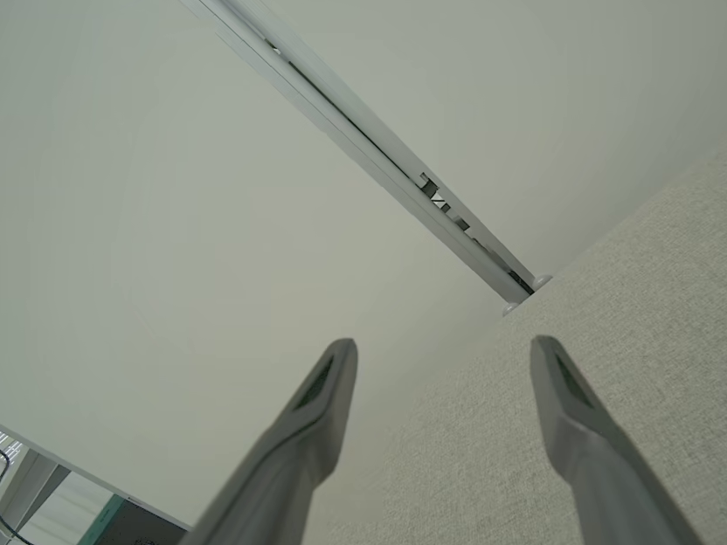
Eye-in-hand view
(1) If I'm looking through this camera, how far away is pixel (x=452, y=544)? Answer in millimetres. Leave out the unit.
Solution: 257
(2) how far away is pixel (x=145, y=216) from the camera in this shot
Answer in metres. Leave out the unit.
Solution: 0.715
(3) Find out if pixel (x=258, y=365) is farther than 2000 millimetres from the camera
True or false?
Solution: False
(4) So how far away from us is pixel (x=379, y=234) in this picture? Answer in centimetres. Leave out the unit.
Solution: 67.2
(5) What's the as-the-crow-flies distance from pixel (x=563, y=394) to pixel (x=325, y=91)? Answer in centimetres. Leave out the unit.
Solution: 59.5
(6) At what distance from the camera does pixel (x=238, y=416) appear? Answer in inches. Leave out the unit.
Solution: 34.2
